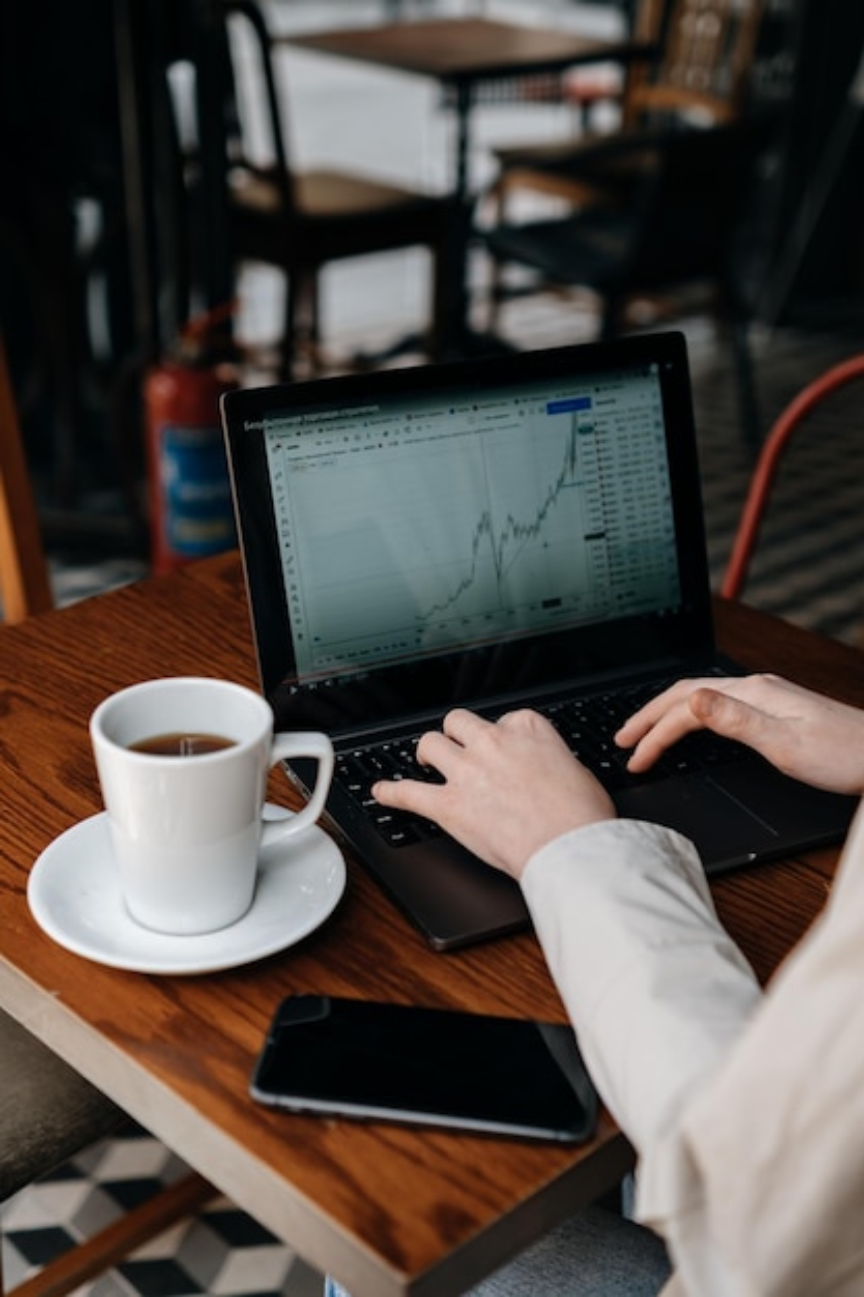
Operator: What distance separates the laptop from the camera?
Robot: Somewhere near 1.37 m.
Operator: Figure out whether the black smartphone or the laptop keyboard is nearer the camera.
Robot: Looks like the black smartphone.
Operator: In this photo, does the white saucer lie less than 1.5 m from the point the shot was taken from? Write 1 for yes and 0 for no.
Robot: 1
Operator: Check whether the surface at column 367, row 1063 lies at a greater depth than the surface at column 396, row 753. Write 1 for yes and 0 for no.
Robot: 0
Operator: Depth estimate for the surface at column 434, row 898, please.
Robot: 1.18 m from the camera.
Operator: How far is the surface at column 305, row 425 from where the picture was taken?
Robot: That's 1.30 m.
